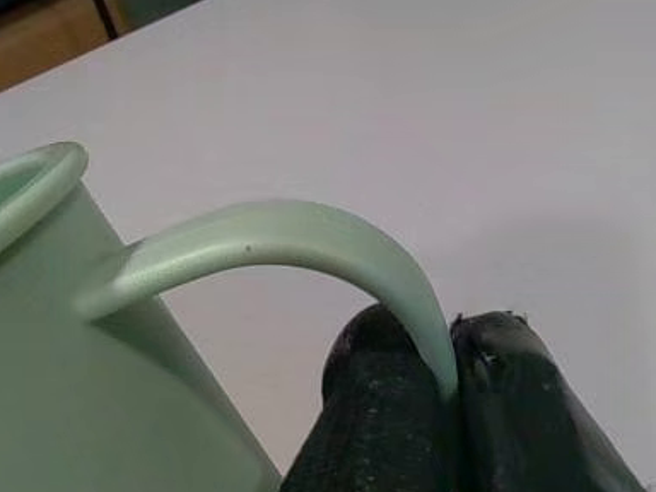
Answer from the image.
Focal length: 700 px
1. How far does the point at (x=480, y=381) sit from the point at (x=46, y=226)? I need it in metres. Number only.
0.050
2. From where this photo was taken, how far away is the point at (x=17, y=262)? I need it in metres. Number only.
0.077
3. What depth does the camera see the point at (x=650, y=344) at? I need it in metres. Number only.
0.188
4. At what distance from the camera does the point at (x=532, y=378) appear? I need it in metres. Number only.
0.069
